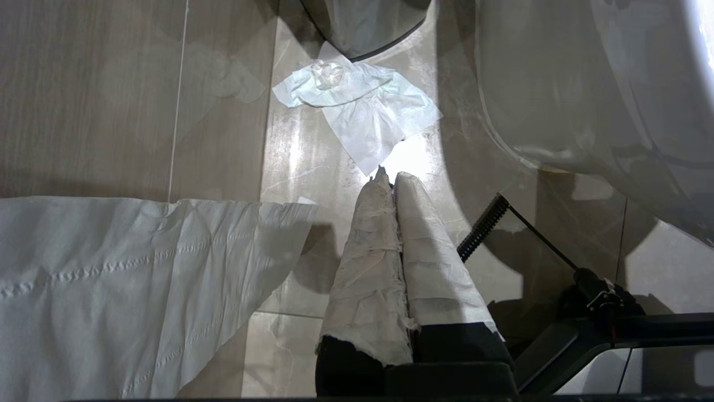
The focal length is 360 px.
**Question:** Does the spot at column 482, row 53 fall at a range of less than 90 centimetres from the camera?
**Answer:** Yes

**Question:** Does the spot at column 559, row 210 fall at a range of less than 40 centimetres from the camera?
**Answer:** No

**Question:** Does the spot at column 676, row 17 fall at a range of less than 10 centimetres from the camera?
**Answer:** No

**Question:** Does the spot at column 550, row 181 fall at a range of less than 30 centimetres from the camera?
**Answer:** No

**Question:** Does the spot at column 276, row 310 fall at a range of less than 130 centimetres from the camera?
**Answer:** Yes

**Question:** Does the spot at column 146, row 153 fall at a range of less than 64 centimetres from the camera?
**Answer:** Yes

